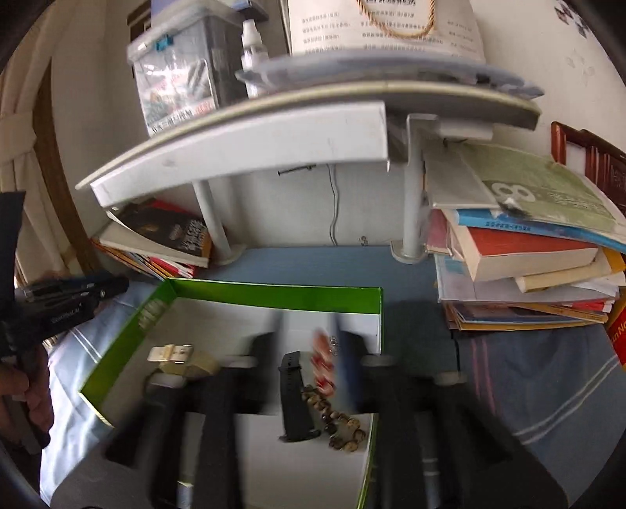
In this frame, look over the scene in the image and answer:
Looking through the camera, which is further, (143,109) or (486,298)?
(143,109)

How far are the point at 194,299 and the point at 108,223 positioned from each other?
258 mm

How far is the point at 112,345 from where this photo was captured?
0.615ft

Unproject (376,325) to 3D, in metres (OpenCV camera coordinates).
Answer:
(0.067, 0.070, 0.226)

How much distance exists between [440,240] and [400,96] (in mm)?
173

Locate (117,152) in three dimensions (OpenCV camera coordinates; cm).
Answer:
(-49.4, -26.2, 43.2)

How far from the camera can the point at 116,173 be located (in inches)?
5.35

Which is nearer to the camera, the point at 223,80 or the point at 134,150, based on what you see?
the point at 134,150

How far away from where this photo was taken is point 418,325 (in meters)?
0.245

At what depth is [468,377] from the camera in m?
0.177

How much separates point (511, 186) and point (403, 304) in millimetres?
186

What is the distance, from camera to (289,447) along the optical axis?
0.159 meters

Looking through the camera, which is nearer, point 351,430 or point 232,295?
point 351,430

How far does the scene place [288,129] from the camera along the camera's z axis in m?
0.101

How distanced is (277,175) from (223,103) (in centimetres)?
19.6

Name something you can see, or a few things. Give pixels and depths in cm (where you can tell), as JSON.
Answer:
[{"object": "red-and-white bracelet", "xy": [324, 366]}, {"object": "green-walled box", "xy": [273, 292], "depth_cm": 25.0}, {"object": "cream watch", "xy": [181, 360], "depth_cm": 19.0}, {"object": "brown bead bracelet", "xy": [336, 419]}, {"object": "grey shelf riser", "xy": [254, 137], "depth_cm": 10.6}, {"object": "black watch strap", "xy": [295, 396], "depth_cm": 17.5}]

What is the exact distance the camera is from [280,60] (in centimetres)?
13.3

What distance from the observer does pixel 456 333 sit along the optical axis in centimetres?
21.9
